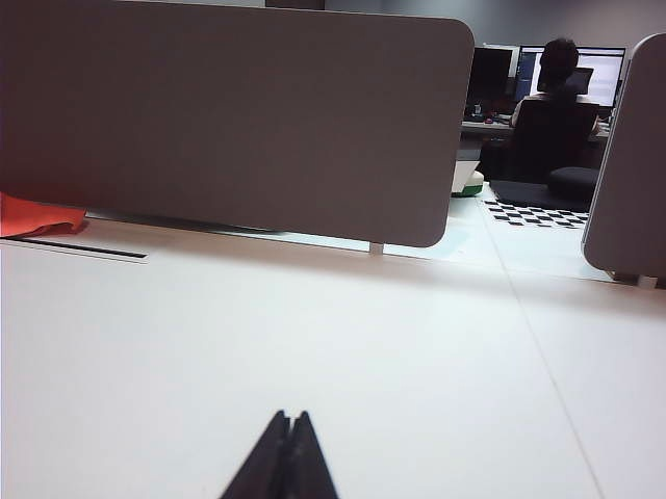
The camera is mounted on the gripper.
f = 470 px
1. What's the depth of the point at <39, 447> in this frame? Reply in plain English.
Around 0.34 m.
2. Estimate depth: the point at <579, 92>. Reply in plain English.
I'd say 3.04 m.
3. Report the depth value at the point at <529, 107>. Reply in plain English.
3.07 m from the camera.
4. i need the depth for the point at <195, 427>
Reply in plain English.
Approximately 0.37 m.
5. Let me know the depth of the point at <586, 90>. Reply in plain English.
Roughly 3.07 m from the viewpoint.
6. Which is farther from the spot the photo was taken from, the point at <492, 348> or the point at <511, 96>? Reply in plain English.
The more distant is the point at <511, 96>.
